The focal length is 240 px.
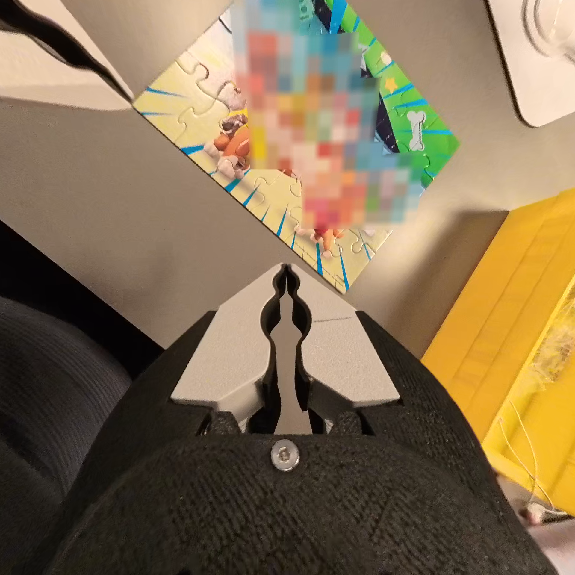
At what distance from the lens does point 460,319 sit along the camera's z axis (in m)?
0.271

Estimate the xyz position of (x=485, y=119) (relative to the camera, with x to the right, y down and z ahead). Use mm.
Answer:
(242, -205, 294)

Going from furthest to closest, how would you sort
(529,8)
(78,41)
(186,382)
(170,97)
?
(529,8), (170,97), (78,41), (186,382)

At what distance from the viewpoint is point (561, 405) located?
11.91 inches

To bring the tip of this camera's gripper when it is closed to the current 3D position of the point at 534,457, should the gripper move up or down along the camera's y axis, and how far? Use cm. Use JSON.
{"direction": "down", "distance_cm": 21.8}

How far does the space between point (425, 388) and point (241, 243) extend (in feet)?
0.662

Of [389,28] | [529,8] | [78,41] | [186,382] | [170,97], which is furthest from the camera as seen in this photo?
[529,8]

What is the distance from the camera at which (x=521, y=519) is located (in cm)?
31.6

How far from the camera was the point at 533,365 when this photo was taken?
0.627 feet

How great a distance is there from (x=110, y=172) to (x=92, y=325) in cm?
16.5

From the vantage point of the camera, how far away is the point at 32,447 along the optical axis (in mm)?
169

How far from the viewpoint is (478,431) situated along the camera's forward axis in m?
0.190

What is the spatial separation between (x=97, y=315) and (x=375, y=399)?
30.2cm

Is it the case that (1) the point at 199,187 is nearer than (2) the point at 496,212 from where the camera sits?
Yes

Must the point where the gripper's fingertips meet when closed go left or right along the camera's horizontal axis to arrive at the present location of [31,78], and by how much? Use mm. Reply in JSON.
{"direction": "left", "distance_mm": 102}

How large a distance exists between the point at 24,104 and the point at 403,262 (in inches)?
14.69

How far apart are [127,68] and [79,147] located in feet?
0.263

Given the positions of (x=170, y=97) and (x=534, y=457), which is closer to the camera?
(x=170, y=97)

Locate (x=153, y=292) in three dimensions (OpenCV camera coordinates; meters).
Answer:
(-0.123, 0.004, 0.221)

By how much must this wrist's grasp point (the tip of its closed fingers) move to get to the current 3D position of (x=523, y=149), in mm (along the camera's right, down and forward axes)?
(302, -163, 156)

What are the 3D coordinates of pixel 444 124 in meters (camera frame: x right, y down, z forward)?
(0.184, -0.191, 0.282)

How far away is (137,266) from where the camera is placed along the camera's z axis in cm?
21.8

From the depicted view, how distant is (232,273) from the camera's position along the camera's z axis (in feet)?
0.774

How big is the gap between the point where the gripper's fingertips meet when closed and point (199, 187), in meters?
0.135

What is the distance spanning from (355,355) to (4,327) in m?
0.300

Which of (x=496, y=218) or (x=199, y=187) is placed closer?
(x=199, y=187)

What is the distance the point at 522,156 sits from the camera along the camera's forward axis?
309 millimetres
